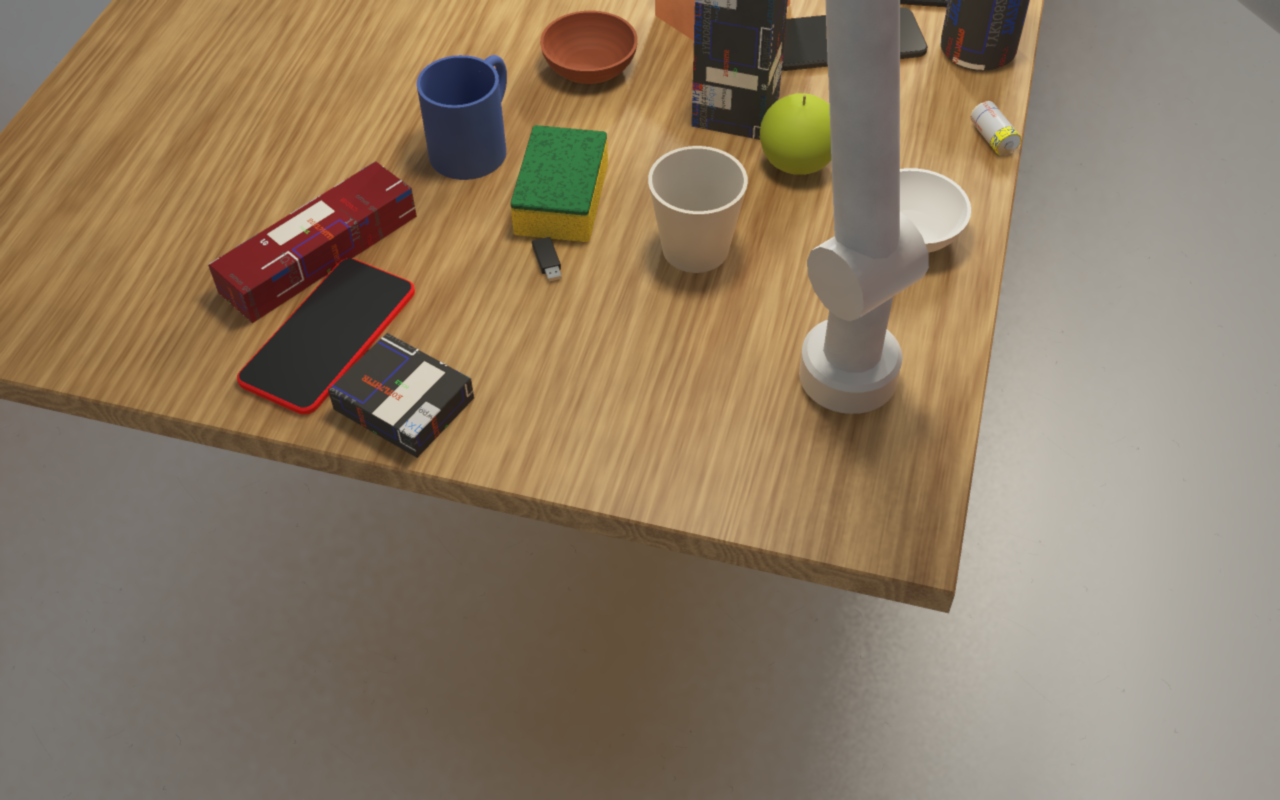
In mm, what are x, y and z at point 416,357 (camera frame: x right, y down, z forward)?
(-180, -34, 1111)

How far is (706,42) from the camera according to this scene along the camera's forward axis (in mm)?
1242

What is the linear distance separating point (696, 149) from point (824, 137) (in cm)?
12.9

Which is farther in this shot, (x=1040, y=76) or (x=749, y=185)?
(x=1040, y=76)

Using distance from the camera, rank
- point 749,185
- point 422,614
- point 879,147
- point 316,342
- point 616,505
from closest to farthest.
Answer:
1. point 879,147
2. point 616,505
3. point 316,342
4. point 749,185
5. point 422,614

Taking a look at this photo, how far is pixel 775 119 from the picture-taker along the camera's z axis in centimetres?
123.9

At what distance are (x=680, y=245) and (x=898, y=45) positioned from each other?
12.78 inches

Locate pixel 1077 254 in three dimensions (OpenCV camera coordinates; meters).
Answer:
(0.657, -0.219, 2.072)

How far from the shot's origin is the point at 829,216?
4.087 ft

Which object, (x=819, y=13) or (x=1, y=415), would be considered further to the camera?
(x=1, y=415)

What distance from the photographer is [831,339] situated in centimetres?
107.4

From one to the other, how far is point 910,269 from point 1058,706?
2.667ft

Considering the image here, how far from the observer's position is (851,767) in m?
1.57

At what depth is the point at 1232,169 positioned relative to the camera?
2185 millimetres

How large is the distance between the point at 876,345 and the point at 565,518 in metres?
0.28

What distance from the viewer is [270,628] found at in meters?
1.69

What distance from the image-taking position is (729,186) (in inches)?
46.83

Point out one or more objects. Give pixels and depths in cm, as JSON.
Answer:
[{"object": "cup", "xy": [697, 190], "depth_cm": 121.0}, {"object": "bowl", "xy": [589, 46], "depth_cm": 139.3}]
